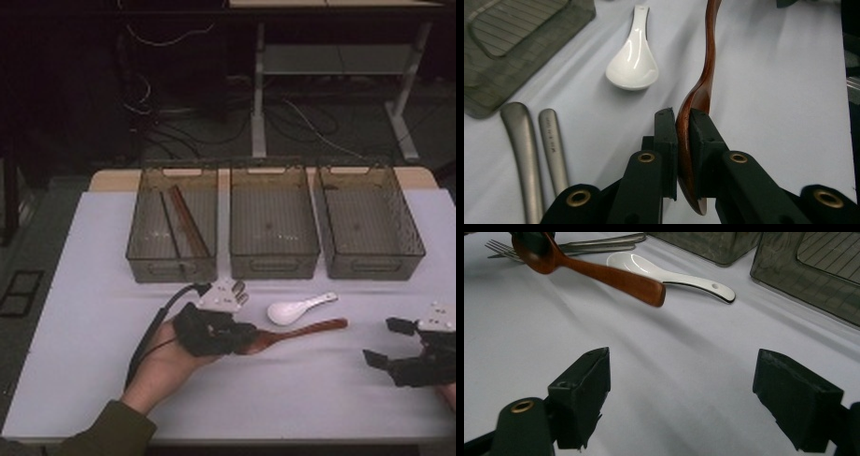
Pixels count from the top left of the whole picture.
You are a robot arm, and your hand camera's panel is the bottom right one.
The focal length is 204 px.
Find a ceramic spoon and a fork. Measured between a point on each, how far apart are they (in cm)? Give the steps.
Ceramic spoon: at (674, 275), depth ~ 20.0 cm
Fork: at (506, 247), depth ~ 31.0 cm
Difference in the image plane ~ 26.5 cm
Depth difference = 31.0 - 20.0 = 11.0 cm
Distance = sqrt(difference in the image plane**2 + depth difference**2) = sqrt(26.5**2 + 11.0**2) = 28.7 cm
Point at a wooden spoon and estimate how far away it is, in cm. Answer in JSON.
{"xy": [604, 274], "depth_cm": 15.3}
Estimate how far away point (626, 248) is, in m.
0.266
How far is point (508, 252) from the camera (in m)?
0.291
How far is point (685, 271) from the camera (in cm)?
22.4
